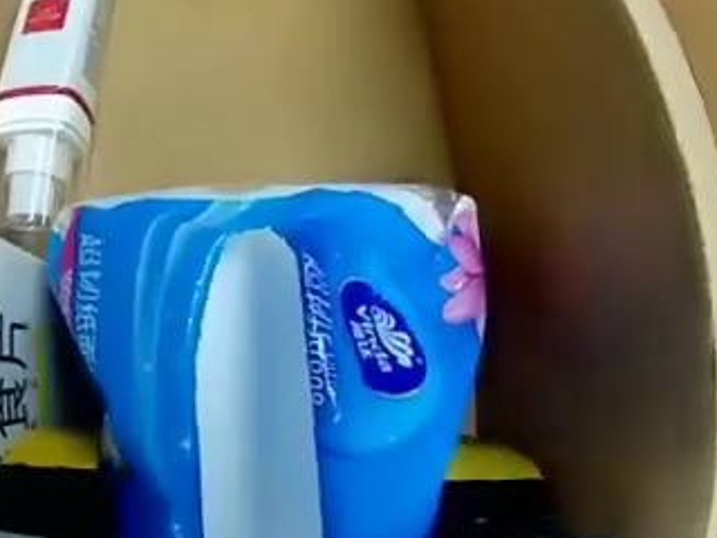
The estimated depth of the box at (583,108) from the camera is 8.9 centimeters.
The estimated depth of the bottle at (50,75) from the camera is 10.4 centimeters.
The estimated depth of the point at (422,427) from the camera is 7.7 centimeters.
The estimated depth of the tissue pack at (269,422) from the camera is 7.1 centimeters.
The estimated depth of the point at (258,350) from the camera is 7.4 centimeters.
